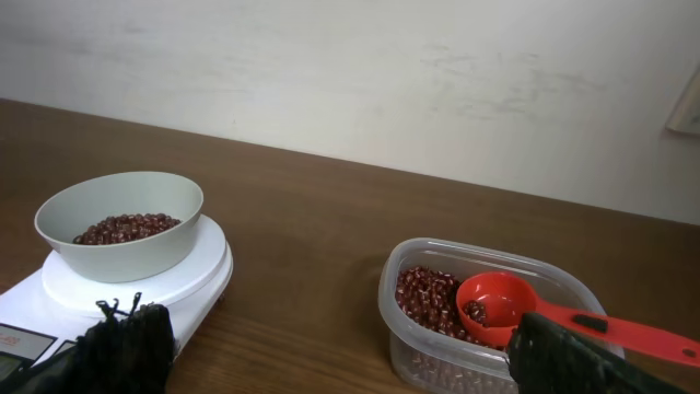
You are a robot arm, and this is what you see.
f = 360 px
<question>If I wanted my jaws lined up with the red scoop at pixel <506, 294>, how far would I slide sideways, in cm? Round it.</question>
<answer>13 centimeters right</answer>
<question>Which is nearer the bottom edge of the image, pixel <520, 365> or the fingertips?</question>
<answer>pixel <520, 365></answer>
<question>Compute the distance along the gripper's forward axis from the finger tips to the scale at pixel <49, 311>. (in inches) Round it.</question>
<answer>~5 inches</answer>
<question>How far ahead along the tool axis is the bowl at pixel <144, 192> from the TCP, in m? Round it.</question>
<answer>~0.24 meters</answer>
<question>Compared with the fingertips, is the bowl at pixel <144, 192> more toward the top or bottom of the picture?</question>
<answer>top</answer>
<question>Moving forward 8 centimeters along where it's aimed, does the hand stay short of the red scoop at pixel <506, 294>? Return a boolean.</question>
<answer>true</answer>
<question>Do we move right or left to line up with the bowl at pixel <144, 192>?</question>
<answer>left</answer>
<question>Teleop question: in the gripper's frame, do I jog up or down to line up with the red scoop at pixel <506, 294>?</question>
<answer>down</answer>
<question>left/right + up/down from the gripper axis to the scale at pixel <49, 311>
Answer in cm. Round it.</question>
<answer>23 centimeters left, 12 centimeters down</answer>
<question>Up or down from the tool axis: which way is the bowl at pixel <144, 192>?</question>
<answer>down</answer>
